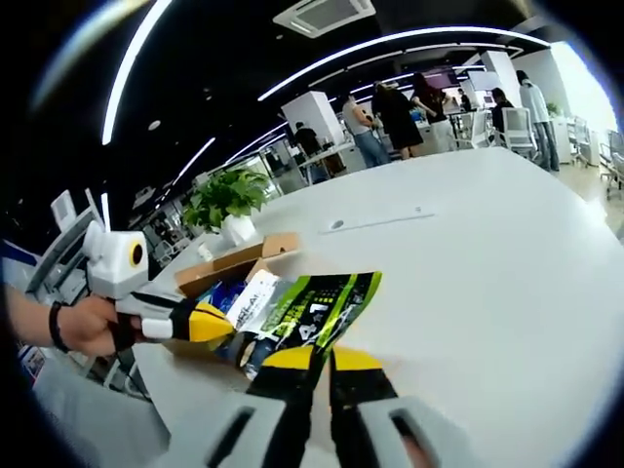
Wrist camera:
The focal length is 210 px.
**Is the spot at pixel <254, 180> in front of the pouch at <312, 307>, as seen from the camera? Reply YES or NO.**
NO

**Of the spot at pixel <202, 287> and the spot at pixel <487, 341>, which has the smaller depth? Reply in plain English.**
The spot at pixel <487, 341>.

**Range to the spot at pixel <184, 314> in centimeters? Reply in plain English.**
Roughly 16.4 centimeters from the viewpoint.

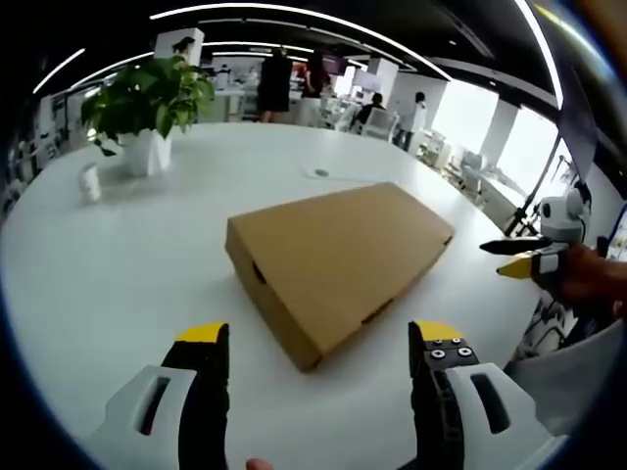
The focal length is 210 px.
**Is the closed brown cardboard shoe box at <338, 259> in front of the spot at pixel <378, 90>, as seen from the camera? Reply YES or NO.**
YES

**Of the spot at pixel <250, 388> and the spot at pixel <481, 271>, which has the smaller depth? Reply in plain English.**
The spot at pixel <250, 388>.

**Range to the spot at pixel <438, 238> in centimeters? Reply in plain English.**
Roughly 25.4 centimeters from the viewpoint.

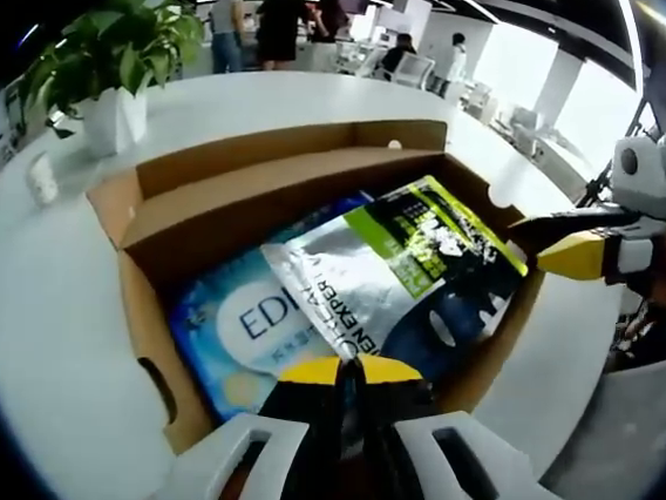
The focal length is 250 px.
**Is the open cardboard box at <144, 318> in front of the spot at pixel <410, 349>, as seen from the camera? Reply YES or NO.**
YES

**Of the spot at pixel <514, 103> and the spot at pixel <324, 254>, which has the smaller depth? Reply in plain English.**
The spot at pixel <324, 254>.

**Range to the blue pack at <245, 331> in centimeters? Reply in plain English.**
Roughly 13.4 centimeters from the viewpoint.

